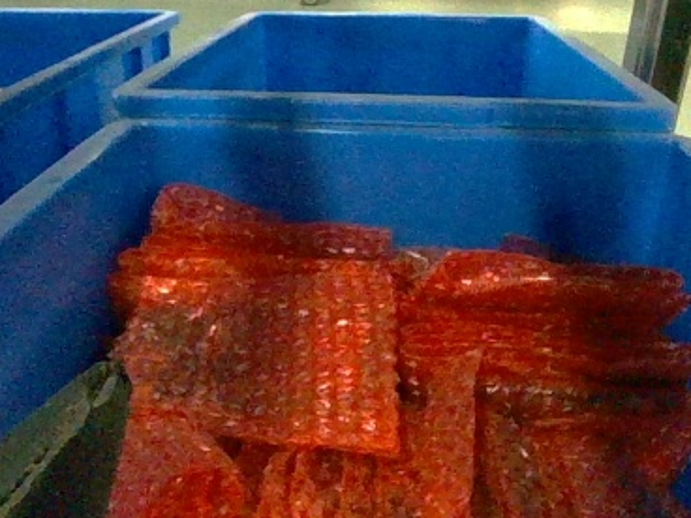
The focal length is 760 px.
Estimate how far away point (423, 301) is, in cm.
39.1
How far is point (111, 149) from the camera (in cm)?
41.9
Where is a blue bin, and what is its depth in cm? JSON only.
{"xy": [280, 66], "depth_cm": 91.7}
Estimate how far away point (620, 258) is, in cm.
48.5
